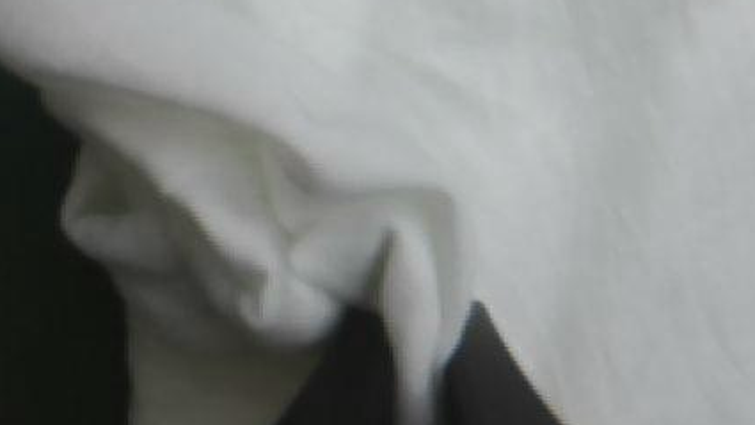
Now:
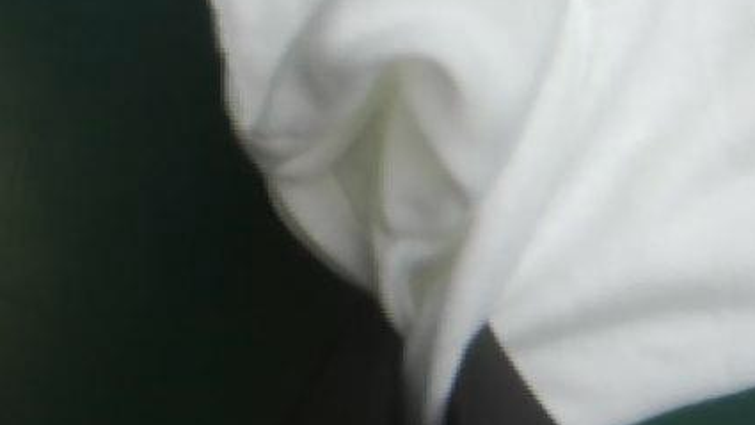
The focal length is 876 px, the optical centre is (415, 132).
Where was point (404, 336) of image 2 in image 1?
on the gripper
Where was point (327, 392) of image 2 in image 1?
on the gripper
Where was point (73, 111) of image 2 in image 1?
out of view
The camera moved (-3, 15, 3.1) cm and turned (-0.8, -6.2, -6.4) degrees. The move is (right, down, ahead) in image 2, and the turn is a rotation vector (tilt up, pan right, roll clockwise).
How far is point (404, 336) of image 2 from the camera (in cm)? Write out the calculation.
Match in image 1: it moves with the camera, so can't triangulate
Estimated depth ≈ 10.2 cm
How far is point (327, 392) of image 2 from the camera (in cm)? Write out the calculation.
Match in image 1: it moves with the camera, so can't triangulate
Estimated depth ≈ 9.1 cm
